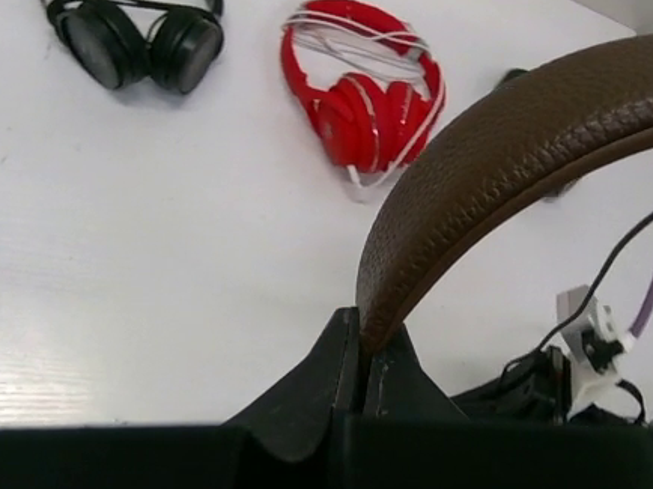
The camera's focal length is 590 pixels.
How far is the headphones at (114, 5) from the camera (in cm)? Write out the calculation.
Physical span ~ 14.3 cm
Opposite edges: (41, 1), (221, 12)
Apparent span = sqrt((221 - 41)**2 + (12 - 1)**2) = 180 px
Distance = focal length * physical span / apparent span = 590 * 14.3 / 180 = 46.9 cm
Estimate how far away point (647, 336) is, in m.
0.735
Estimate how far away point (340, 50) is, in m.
0.618
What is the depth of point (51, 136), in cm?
45.1
